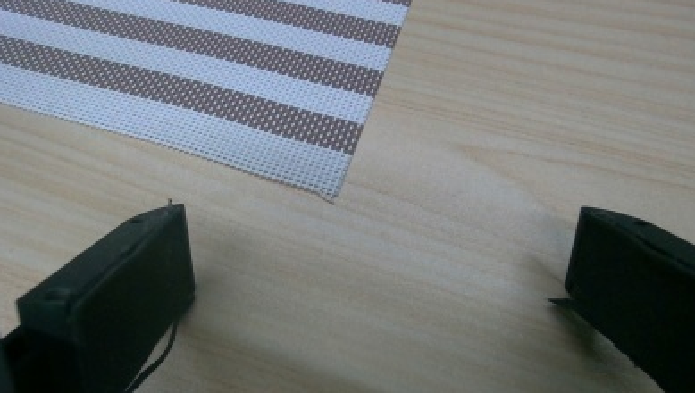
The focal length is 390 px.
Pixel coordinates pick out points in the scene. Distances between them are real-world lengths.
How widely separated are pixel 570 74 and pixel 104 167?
151 mm

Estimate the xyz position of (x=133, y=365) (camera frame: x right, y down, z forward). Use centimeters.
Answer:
(-3.6, 2.9, 6.5)

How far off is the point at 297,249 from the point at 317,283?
0.011 m

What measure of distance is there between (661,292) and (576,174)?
55 millimetres

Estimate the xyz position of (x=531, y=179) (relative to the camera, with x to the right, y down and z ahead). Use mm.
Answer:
(53, -5, 112)

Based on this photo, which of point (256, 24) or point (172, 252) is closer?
point (172, 252)

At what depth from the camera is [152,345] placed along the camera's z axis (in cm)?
7.0

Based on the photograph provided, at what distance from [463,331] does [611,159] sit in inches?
2.73

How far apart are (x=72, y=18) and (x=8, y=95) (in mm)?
38

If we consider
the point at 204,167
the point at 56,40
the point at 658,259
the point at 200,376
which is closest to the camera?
the point at 658,259

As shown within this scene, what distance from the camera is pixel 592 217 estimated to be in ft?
0.257

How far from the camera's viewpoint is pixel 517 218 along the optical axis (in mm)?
107

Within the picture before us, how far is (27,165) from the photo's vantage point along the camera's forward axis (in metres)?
0.113

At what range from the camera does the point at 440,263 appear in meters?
0.101

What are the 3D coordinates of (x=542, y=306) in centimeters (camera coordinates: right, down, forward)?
(4.8, 2.7, 9.6)

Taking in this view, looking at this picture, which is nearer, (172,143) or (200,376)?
(200,376)

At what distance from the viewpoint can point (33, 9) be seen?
0.466 ft

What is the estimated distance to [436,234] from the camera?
104 mm

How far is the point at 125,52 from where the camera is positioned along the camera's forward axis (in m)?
0.133

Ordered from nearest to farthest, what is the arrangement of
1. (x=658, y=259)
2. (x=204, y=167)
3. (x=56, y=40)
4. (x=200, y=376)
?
1. (x=658, y=259)
2. (x=200, y=376)
3. (x=204, y=167)
4. (x=56, y=40)

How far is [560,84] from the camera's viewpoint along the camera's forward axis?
12.8 centimetres

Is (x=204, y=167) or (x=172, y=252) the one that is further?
(x=204, y=167)

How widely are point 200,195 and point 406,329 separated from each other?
0.217 ft
